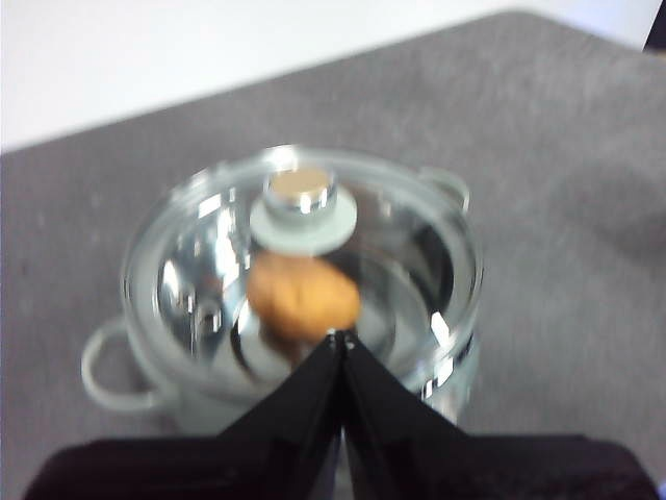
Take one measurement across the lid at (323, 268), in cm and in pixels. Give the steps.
True size ≈ 24.1 cm
Opposite edges: (122, 281), (480, 258)
Apparent size = sqrt((480 - 122)^2 + (281 - 258)^2) = 359 px
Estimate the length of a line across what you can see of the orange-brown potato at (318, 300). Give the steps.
True size ≈ 8.8 cm
Opposite edges: (246, 292), (360, 305)
Apparent size = sqrt((360 - 246)^2 + (305 - 292)^2) = 115 px
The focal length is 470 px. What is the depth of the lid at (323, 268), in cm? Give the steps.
Depth = focal length * true size / apparent size = 470 * 24.1 / 359 = 31.6 cm
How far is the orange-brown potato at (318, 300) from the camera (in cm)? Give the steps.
Depth = focal length * true size / apparent size = 470 * 8.8 / 115 = 36.0 cm
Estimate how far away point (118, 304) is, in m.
0.479
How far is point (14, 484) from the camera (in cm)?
35.8
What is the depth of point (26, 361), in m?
0.436
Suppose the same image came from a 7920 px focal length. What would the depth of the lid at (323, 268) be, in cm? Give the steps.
Depth = focal length * true size / apparent size = 7920 * 24.1 / 359 = 531.7 cm
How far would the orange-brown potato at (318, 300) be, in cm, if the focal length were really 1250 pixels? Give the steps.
Depth = focal length * true size / apparent size = 1250 * 8.8 / 115 = 95.7 cm
